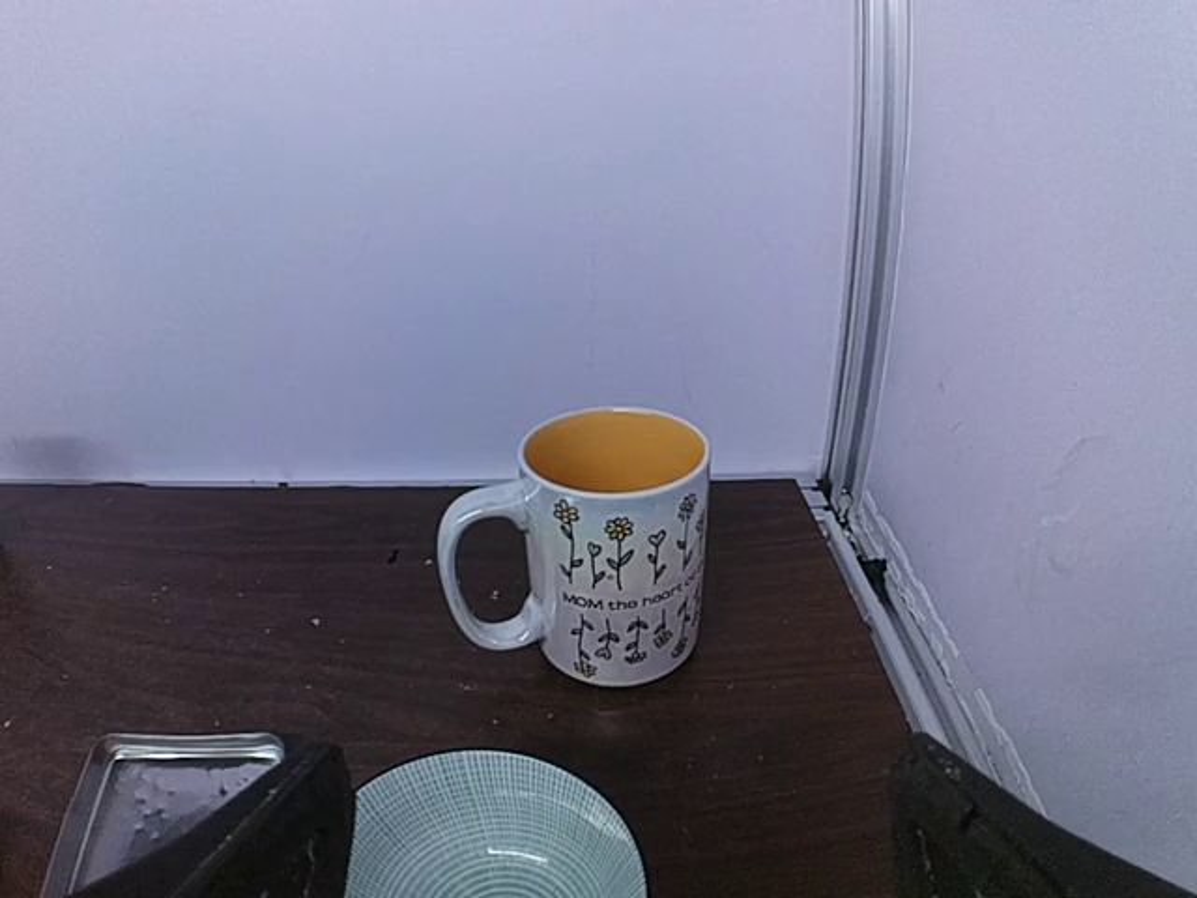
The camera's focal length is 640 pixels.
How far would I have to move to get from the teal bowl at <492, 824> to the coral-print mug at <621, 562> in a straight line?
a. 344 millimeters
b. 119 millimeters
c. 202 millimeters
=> b. 119 millimeters
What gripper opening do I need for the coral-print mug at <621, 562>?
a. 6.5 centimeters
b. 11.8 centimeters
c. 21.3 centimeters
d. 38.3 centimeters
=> b. 11.8 centimeters
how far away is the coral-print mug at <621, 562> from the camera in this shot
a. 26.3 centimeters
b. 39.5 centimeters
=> a. 26.3 centimeters
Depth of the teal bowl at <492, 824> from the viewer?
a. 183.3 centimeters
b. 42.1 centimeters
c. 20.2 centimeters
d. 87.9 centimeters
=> c. 20.2 centimeters
